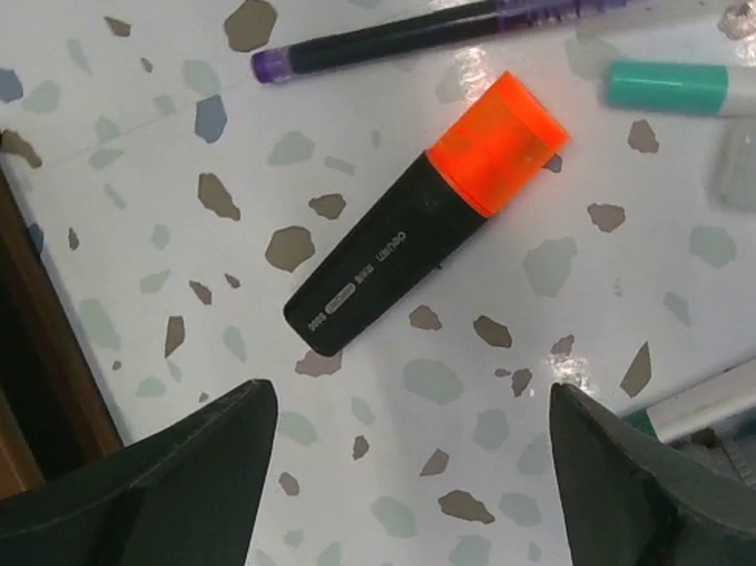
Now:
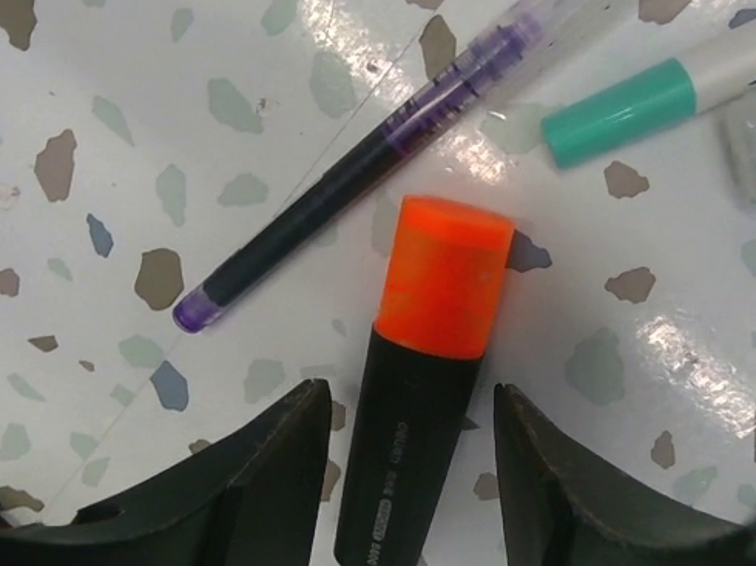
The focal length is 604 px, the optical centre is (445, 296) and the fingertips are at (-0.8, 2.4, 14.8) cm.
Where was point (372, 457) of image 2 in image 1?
[361, 248]
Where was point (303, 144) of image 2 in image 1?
out of view
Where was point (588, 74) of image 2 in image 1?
[662, 46]
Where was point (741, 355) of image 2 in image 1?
[651, 305]
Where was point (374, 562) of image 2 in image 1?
[313, 327]
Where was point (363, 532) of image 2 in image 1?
[319, 301]
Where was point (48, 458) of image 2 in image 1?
[67, 126]
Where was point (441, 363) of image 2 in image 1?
[460, 205]
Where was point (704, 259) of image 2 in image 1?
[665, 223]
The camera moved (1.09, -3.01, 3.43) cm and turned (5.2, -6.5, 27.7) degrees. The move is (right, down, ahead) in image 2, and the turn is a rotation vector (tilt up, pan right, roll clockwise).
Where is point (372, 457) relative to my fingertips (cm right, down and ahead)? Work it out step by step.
In image 1: (361, 248)
Lens distortion: small
With the camera's turn undone = (361, 248) rotated by (-5.2, 6.5, -27.7) degrees = (428, 329)
Parallax in y = 329 − 457 = -128 px
Pixels from centre = 329 − 296 = 33 px
Depth = (focal length × move down − pixels from centre × move ahead) ÷ parallax = (604 × (-3.01) − 33 × 3.43) ÷ (-128) = (-1818.04 − 113.19) ÷ (-128) = -1931.23 ÷ (-128) = 15.1 cm
Right of the camera = (x − centre x) × depth ÷ focal length = (372 − 445) × 15.1 ÷ 604 = -1.8 cm
Down from the camera = (y − centre y) × depth ÷ focal length = (457 − 296) × 15.1 ÷ 604 = 4.0 cm
From the fingertips = (right, down, depth) − fingertips = (-1.8, 4.0, 15.1) − (-0.8, 2.4, 14.8) = (-1.0, 1.6, 0.3) cm
Is that point where the fingertips would close? maybe
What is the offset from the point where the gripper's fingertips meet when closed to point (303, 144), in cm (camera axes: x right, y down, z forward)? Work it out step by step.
In image 1: out of view, so can't triangulate
Depth by eye ≈ 14.7 cm
Right of the camera = (x − centre x) × depth ÷ focal length = (303 − 445) × 14.7 ÷ 604 = -3.5 cm
Down from the camera = (y − centre y) × depth ÷ focal length = (144 − 296) × 14.7 ÷ 604 = -3.7 cm
From the fingertips = (right, down, depth) − fingertips = (-3.5, -3.7, 14.7) − (-0.8, 2.4, 14.8) = (-2.7, -6.1, -0.1) cm
Is that point where the fingertips would close? no
